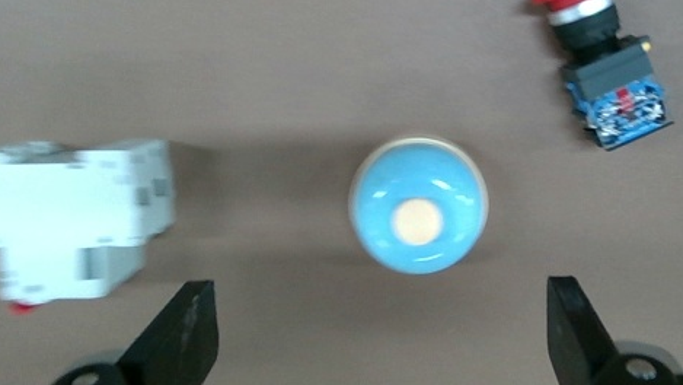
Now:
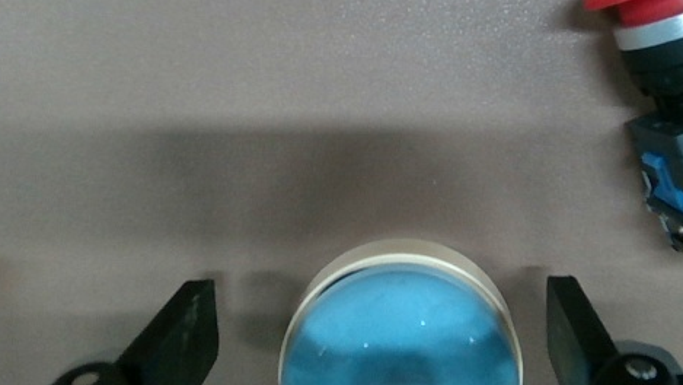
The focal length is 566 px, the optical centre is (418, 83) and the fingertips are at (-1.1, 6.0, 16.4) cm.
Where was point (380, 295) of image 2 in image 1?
[407, 156]
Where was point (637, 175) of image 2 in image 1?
[566, 97]
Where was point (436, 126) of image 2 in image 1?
[449, 71]
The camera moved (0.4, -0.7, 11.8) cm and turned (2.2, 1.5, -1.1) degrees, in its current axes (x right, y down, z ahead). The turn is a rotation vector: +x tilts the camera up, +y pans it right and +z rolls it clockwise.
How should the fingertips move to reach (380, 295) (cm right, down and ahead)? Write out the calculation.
In image 1: (407, 156)
Lens distortion: small
Without the rotation = (407, 156) rotated by (-2.2, -1.5, 1.1) degrees = (390, 178)
Disparity in y = 178 - 295 = -117 px
Pixels from centre = 178 - 83 = 95 px
Depth = (focal length * move down - pixels from centre * move ahead) / disparity = (566 * (-0.7) - 95 * 11.8) / (-117) = (-396.2 - 1121) / (-117) = -1517.2 / (-117) = 13.0 cm
Right of the camera = (x - centre x) * depth / focal length = (380 - 418) * 13.0 / 566 = -0.9 cm
Down from the camera = (y - centre y) * depth / focal length = (295 - 83) * 13.0 / 566 = 4.9 cm
From the fingertips = (right, down, depth) - fingertips = (-0.9, 4.9, 13.0) - (-1.1, 6.0, 16.4) = (0.2, -1.1, -3.4) cm
Between the fingers? maybe
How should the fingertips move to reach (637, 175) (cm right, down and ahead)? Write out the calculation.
In image 1: (566, 97)
Lens distortion: small
Without the rotation = (566, 97) rotated by (-2.2, -1.5, 1.1) degrees = (550, 121)
Disparity in x = 550 - 637 = -87 px
Pixels from centre = 550 - 418 = 132 px
Depth = (focal length * move right - pixels from centre * move ahead) / disparity = (566 * 0.4 - 132 * 11.8) / (-87) = (226.4 - 1557.6) / (-87) = -1331.2 / (-87) = 15.3 cm
Right of the camera = (x - centre x) * depth / focal length = (637 - 418) * 15.3 / 566 = 5.9 cm
Down from the camera = (y - centre y) * depth / focal length = (175 - 83) * 15.3 / 566 = 2.5 cm
From the fingertips = (right, down, depth) - fingertips = (5.9, 2.5, 15.3) - (-1.1, 6.0, 16.4) = (7.0, -3.5, -1.1) cm
Between the fingers? no
